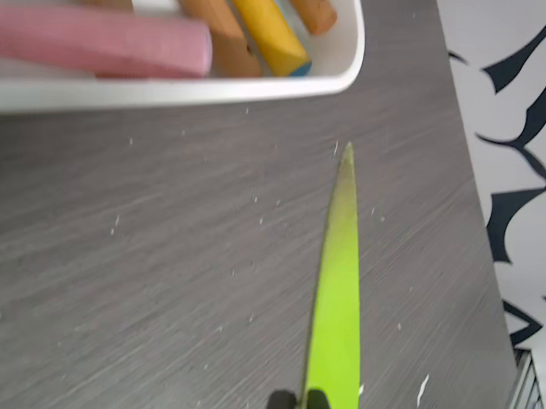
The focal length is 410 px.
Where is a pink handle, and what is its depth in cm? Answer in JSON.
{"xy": [84, 38], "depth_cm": 15.4}
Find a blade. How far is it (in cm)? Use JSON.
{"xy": [334, 347], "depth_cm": 10.1}
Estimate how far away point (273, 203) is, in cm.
29.4
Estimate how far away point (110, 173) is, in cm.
20.8
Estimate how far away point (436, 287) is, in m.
0.473
